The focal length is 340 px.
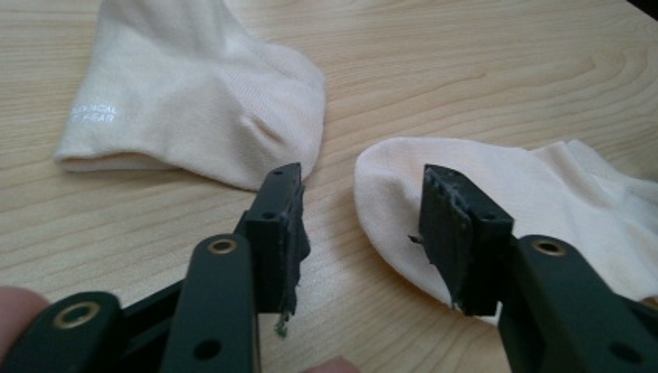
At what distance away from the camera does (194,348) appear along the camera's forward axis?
0.154 ft

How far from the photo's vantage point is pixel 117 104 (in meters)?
0.117

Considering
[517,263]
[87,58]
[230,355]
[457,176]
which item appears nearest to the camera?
[230,355]

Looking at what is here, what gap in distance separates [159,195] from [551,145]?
192mm

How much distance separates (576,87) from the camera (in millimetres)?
243

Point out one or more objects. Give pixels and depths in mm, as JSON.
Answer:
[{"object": "bunched sock", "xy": [193, 94], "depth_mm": 126}]

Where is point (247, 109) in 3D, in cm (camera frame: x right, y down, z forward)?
(-3.1, -2.9, 12.6)

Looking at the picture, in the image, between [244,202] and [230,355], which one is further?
[244,202]

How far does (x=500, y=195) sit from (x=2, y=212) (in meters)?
0.177

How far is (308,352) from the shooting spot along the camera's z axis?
0.333 feet

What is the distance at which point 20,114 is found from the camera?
123mm

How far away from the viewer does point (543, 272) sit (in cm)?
6.0

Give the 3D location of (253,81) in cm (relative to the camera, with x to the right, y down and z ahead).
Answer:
(-3.0, -4.2, 13.5)

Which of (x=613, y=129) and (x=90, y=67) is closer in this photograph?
(x=90, y=67)

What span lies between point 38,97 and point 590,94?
1.065 feet

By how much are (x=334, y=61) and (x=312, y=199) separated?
9.4 cm

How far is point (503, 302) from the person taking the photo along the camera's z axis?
73 mm

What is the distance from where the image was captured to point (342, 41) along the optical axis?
0.202m
